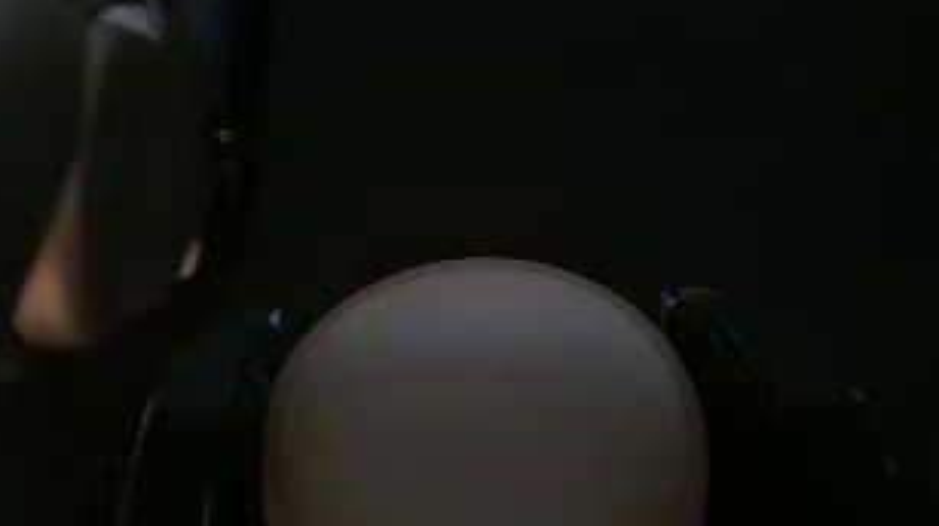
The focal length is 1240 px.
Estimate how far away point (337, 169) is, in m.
0.636
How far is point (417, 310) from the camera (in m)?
0.099
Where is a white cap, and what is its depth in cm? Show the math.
Position in the image: (484, 487)
Edges: (270, 464), (705, 464)
Span in pixels = 705 − 270 = 435 px
Actual span ≈ 3.2 cm
Depth = focal length × actual span ÷ span in pixels = 1240 × 3.2 ÷ 435 = 9.1 cm
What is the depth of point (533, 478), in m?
0.087
